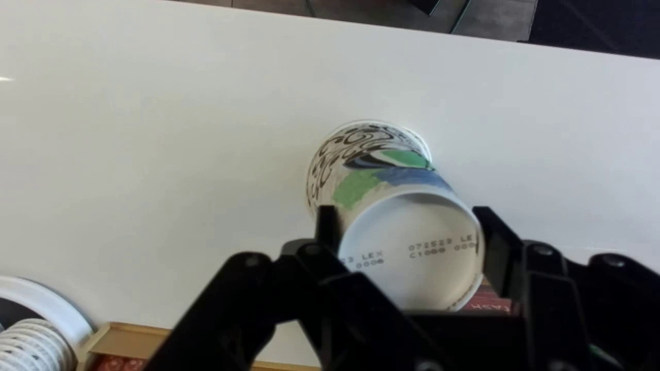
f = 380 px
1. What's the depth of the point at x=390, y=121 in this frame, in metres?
0.399 m
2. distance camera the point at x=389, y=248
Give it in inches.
6.1 in
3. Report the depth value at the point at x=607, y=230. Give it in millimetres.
422 mm
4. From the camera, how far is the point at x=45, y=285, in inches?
18.7 in
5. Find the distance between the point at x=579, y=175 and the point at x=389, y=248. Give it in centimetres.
35.0 cm
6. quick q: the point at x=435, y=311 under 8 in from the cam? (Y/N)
Y
